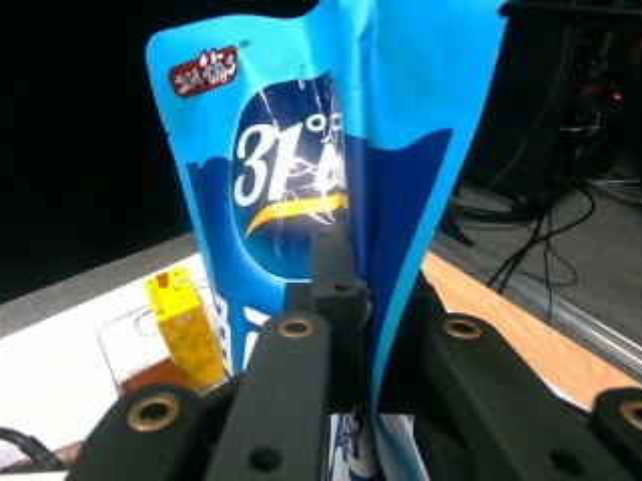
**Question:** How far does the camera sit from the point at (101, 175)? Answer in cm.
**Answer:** 123.0 cm

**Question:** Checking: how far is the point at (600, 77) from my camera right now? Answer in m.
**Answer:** 1.634 m

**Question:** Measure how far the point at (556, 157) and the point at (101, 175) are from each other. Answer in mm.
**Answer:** 1544 mm

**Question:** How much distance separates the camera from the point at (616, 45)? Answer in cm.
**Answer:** 159.7 cm

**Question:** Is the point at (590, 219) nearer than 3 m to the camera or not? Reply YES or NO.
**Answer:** YES

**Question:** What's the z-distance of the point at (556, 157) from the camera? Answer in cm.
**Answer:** 161.0 cm

